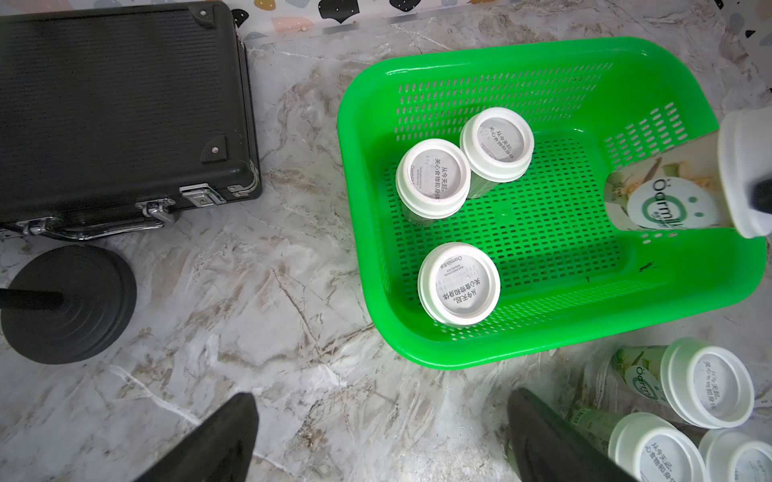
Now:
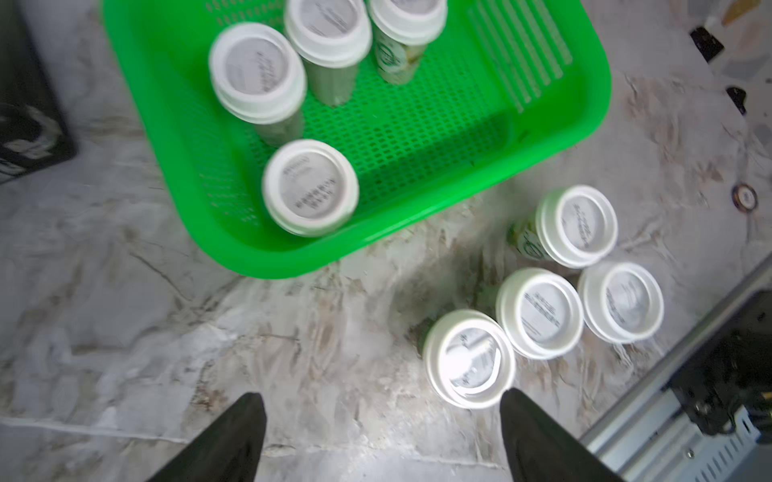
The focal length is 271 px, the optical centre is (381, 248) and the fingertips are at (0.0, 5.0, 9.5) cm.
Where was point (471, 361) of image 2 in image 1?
out of view
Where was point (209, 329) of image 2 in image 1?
[325, 370]
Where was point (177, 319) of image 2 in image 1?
[302, 353]
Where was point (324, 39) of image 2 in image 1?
[495, 162]
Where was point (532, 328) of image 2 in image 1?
[647, 481]
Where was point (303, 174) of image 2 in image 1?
[455, 270]
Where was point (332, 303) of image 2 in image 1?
[434, 378]
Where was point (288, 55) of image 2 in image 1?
[465, 171]
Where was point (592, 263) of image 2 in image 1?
[719, 428]
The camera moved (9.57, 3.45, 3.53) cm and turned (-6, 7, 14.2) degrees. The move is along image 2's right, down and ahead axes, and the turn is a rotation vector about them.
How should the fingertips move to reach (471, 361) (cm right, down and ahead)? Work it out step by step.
Same point in image 1: out of view, so can't triangulate
Depth ≈ 20.9 cm
Right of the camera ≈ 6.9 cm
Down from the camera ≈ 8.1 cm
From the fingertips = (right, down, depth) - fingertips = (6.9, 8.1, 20.9) - (0.0, 5.0, 9.5) = (6.9, 3.1, 11.4) cm
Would the fingertips close on that exact spot? no
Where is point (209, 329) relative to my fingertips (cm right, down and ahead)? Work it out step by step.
Same point in image 1: (325, 370)
Lens distortion: small
Corrected for the turn = (325, 370) rotated by (6, -7, -14.2) degrees = (321, 354)
Shift in x = 321 - 209 = 112 px
Pixels from centre = 321 - 381 = -60 px
Depth = (focal length · move right - pixels from centre · move ahead) / shift = (271 · 9.57 - (-60) · 3.53) / 112 = (2593.47 - (-211.8)) / 112 = 2805.27 / 112 = 25.0 cm
Right of the camera ≈ -15.9 cm
Down from the camera ≈ 6.9 cm
From the fingertips = (right, down, depth) - fingertips = (-15.9, 6.9, 25.0) - (0.0, 5.0, 9.5) = (-15.9, 1.9, 15.5) cm
Would the fingertips close on that exact spot? no
